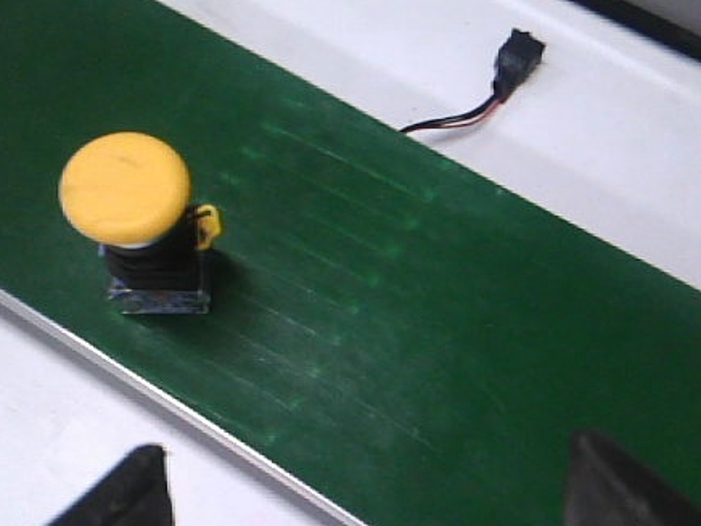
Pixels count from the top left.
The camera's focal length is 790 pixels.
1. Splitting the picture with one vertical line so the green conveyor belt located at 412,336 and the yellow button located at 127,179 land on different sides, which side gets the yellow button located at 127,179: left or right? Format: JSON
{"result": "left"}
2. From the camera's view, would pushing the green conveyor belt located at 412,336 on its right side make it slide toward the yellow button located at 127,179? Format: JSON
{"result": "yes"}
